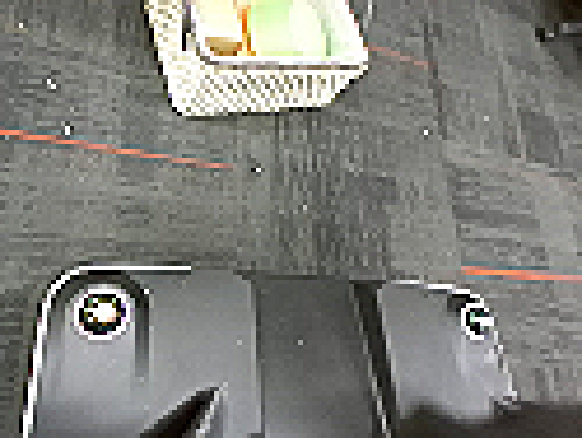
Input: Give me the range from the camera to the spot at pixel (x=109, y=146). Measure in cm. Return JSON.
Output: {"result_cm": 76.5}
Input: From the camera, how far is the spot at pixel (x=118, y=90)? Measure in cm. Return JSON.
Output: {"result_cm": 80.7}
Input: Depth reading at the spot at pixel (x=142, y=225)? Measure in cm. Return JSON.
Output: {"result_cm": 74.9}
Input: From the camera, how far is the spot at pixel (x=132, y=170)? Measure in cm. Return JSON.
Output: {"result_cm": 77.3}
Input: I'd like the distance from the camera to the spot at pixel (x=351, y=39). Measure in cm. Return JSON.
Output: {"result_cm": 92.0}
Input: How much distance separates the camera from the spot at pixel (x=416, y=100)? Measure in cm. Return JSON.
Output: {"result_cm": 122.6}
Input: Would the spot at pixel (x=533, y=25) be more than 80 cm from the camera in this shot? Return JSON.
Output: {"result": true}
